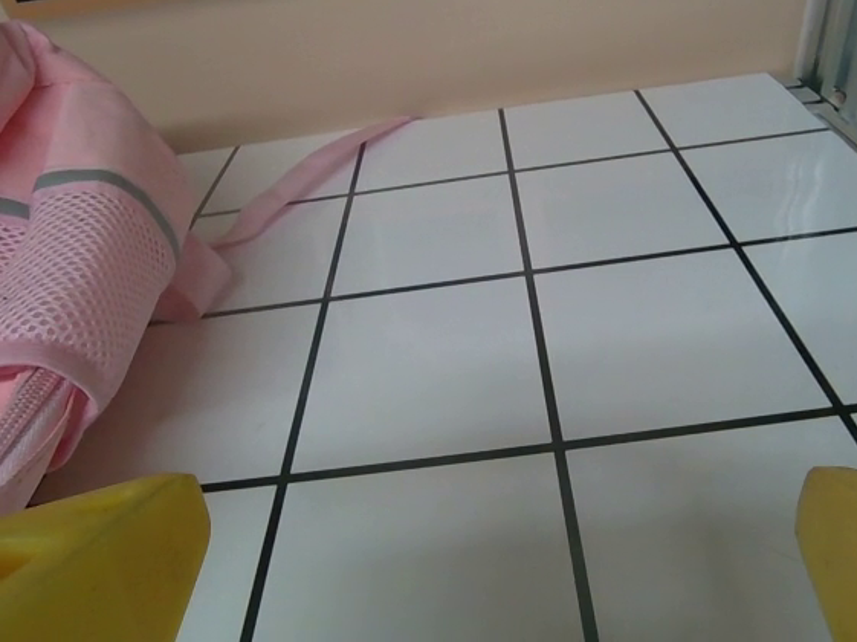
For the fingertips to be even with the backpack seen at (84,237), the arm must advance 12.3 cm.
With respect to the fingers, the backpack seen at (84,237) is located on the left.
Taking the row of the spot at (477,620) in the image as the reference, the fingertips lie above it.
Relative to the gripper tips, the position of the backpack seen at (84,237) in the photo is higher.
